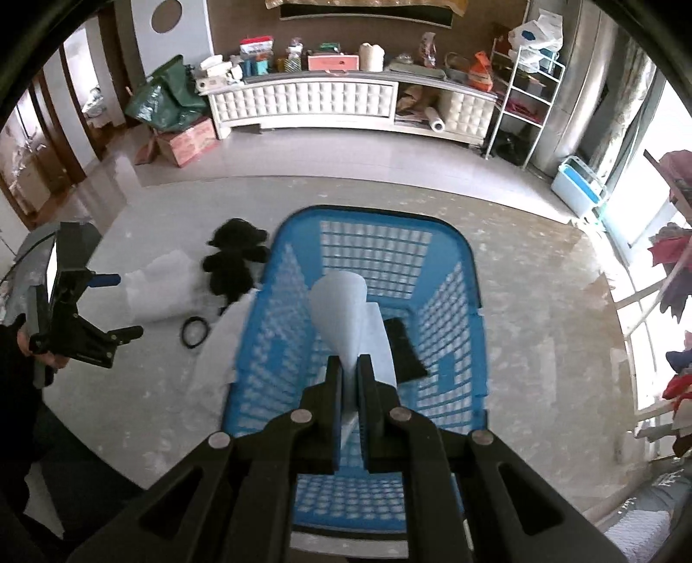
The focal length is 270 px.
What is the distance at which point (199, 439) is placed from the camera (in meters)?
0.231

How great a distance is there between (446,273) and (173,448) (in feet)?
1.180

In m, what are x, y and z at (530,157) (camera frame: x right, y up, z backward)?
(1.128, 0.854, -1.192)

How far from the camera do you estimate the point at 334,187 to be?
17.28 inches

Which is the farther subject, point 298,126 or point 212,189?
point 298,126

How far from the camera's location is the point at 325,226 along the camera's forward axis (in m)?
0.241

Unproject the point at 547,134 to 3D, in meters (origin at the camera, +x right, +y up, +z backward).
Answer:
(1.207, 0.976, -1.036)

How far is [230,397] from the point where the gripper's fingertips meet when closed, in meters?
0.085

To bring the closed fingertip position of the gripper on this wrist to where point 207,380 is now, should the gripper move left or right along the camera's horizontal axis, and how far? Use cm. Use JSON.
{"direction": "left", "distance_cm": 16.5}

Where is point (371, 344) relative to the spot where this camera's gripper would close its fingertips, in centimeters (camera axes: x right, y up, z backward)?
(1.2, 0.9, -1.5)

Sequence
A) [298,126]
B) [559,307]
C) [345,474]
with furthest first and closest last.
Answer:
[298,126] > [559,307] > [345,474]

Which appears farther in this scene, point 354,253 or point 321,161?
point 321,161

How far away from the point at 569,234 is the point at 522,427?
0.429 meters

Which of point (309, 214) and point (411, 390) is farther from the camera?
point (411, 390)

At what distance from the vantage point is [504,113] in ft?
3.314

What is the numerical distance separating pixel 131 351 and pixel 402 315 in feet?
1.242

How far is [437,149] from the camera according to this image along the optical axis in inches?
50.84

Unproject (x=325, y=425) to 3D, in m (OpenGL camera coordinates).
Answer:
(-0.007, -0.039, -0.073)

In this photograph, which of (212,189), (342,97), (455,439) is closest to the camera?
(455,439)

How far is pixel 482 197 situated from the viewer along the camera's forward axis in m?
1.101

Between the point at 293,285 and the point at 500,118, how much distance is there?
1540mm

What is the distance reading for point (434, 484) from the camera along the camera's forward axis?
4.6 cm

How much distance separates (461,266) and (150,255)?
46.6 centimetres

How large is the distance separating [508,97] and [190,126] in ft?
6.032

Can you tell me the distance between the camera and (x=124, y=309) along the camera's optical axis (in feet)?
1.006

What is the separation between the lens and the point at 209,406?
0.828 ft

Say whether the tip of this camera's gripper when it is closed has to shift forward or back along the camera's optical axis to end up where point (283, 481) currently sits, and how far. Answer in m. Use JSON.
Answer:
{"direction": "back", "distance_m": 0.081}
